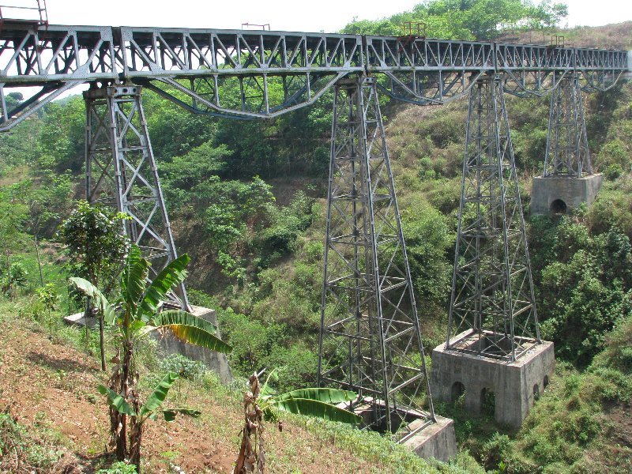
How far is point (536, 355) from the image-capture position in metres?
17.8

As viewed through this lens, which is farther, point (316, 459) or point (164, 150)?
point (164, 150)

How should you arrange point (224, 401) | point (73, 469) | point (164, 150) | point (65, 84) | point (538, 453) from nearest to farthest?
1. point (73, 469)
2. point (65, 84)
3. point (224, 401)
4. point (538, 453)
5. point (164, 150)

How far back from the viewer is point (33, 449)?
264 inches

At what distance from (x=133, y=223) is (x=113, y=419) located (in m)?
4.85

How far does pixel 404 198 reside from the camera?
89.8ft

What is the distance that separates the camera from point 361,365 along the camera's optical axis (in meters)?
14.9

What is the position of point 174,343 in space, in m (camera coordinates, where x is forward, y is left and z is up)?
(11.63, 2.86, -2.15)

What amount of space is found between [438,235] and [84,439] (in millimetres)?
17198

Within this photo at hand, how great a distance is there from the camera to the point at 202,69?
1131 centimetres

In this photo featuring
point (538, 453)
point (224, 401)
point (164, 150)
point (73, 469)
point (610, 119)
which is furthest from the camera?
point (164, 150)

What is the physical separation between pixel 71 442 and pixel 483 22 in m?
42.8

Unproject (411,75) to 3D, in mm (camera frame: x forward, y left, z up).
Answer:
(15641, -2617, 4405)

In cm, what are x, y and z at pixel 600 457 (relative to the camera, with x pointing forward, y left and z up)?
(1502, -746, -576)

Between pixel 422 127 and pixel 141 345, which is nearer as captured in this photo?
pixel 141 345

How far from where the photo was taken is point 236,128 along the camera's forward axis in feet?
117

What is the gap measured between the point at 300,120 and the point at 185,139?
7.55m

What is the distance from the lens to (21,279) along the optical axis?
18797mm

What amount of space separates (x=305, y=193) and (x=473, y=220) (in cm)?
1075

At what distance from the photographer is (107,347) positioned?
11938 mm

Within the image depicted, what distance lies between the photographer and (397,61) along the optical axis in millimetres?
14875

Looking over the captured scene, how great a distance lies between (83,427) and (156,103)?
38.5 meters

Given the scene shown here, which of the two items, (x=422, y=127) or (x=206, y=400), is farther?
(x=422, y=127)
